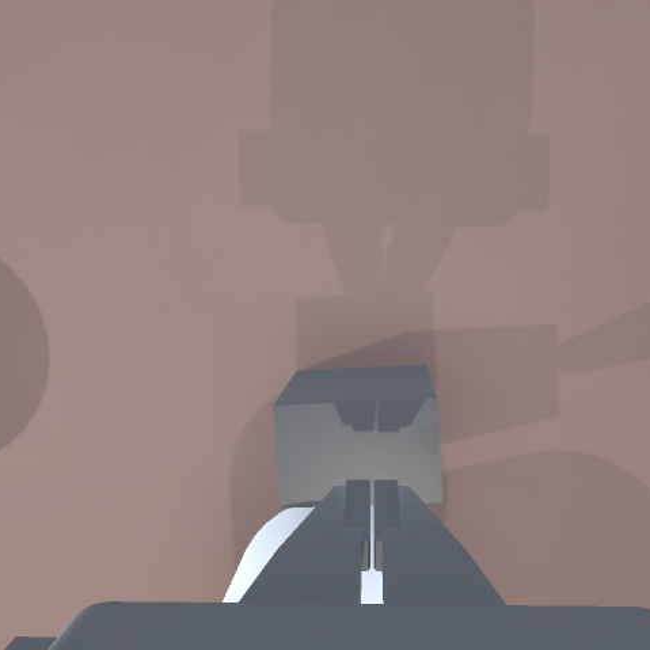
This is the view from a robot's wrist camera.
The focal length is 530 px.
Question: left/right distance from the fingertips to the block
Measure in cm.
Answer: Left: 0.5 centimetres

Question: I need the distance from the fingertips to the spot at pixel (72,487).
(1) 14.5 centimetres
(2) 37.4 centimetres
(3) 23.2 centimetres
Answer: (1) 14.5 centimetres

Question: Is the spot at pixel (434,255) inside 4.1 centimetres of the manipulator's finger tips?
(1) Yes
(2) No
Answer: (2) No

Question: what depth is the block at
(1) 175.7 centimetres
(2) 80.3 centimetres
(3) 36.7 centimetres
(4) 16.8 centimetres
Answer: (4) 16.8 centimetres

